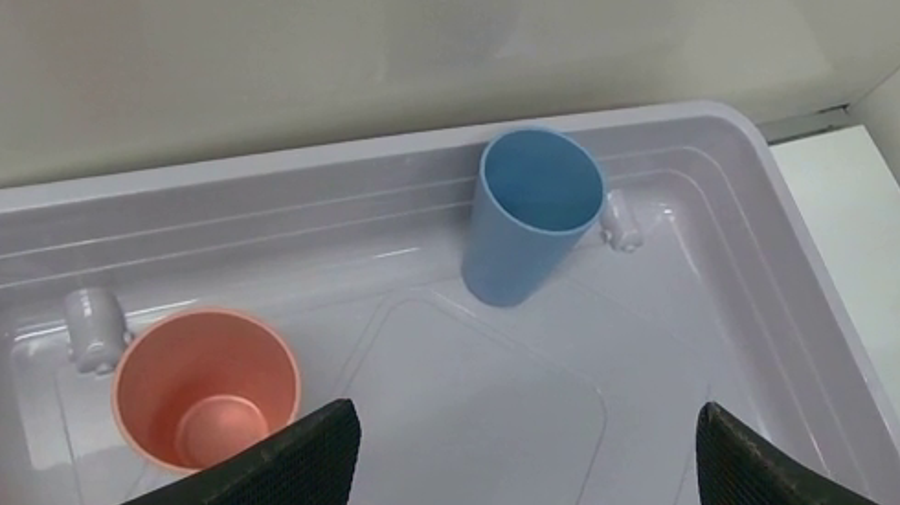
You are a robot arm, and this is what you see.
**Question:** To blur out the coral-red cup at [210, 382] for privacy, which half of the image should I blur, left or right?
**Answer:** Left

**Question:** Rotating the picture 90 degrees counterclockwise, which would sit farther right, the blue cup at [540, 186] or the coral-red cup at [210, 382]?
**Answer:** The coral-red cup

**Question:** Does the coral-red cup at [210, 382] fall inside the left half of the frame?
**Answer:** Yes

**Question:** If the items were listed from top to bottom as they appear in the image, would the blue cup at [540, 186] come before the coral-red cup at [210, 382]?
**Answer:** Yes

